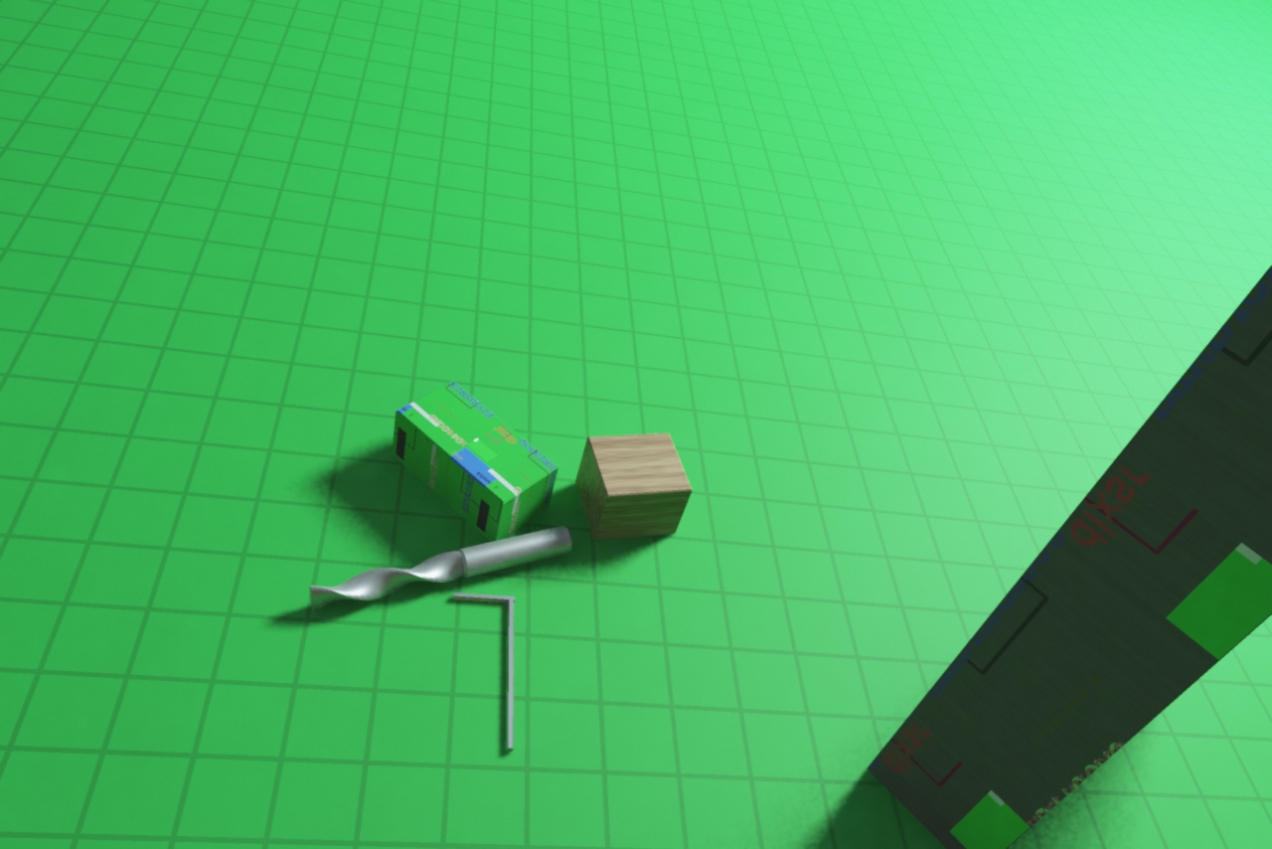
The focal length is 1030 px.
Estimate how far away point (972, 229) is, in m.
0.743
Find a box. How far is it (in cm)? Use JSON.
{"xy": [473, 460], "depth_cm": 43.8}
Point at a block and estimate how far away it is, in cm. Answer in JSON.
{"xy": [632, 485], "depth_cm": 44.6}
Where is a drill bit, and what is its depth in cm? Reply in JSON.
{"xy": [449, 566], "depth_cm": 42.2}
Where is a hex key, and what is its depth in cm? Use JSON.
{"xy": [510, 655], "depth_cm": 40.6}
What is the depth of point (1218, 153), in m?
0.951
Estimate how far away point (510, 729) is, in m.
0.384
